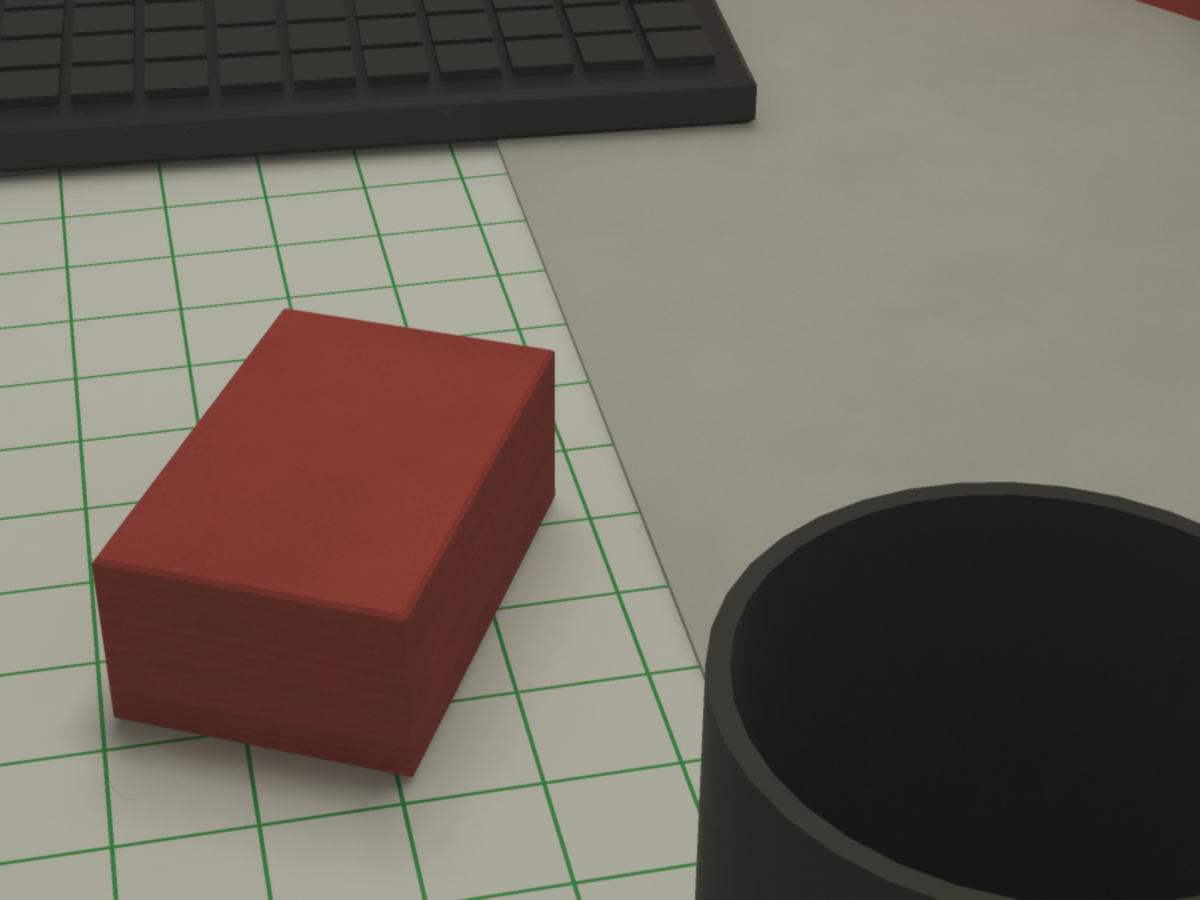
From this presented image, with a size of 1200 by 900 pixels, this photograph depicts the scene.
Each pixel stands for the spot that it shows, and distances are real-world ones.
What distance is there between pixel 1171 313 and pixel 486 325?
0.16 m

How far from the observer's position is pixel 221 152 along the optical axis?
1.972ft

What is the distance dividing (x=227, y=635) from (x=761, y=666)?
0.13m

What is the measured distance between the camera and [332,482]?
1.395 feet

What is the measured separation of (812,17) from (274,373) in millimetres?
280

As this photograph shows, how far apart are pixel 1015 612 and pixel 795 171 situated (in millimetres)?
287

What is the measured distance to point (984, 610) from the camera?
0.33 meters

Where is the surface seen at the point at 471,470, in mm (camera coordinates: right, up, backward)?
(-24, -4, -429)

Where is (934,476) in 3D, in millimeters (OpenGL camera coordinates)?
(70, -6, -489)

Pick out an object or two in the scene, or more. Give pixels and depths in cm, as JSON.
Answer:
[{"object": "box", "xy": [331, 540], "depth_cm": 41.1}]

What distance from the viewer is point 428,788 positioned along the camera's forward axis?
412 millimetres

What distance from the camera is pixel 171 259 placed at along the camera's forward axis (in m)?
0.56

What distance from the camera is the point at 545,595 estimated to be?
45.8 cm

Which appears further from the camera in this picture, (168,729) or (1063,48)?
(1063,48)

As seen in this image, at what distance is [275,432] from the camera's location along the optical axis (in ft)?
1.44

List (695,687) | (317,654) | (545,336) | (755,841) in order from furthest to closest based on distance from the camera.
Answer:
(545,336) > (695,687) > (317,654) > (755,841)

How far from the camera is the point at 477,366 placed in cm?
45.8

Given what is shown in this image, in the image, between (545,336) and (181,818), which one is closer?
(181,818)
